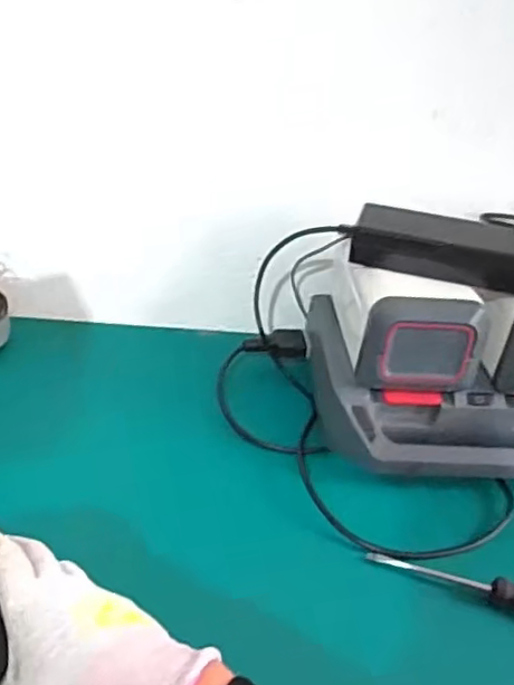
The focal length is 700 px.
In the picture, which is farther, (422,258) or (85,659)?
(422,258)

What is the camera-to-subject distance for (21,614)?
0.370 metres

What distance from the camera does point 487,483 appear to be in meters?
0.677

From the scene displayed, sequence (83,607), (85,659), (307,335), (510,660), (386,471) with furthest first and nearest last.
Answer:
(510,660)
(307,335)
(386,471)
(83,607)
(85,659)

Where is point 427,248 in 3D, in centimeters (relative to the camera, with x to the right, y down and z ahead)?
(16.1, -8.7, 68.2)

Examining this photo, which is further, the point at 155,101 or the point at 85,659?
the point at 155,101

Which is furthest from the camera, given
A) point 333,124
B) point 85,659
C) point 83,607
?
point 333,124

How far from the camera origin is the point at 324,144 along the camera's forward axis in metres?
1.024

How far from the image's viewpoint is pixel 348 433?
2.189ft

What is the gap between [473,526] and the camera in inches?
26.55

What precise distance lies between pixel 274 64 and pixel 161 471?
1.993 ft

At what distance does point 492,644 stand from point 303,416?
18.26 inches

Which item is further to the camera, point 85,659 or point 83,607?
point 83,607

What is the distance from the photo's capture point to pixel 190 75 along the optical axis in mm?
920

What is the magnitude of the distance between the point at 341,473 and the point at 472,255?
0.241 metres

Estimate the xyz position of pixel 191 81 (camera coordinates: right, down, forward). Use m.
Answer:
(-0.084, -0.329, 0.920)

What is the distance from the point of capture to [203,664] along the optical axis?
358 mm

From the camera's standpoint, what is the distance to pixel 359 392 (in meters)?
0.669

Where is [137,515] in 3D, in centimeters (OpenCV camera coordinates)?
(-10.8, 15.7, 62.2)

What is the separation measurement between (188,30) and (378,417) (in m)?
0.562

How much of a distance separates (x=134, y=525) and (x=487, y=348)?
375 millimetres

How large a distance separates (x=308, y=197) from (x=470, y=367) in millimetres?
466

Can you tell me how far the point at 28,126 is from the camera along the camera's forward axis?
0.880m
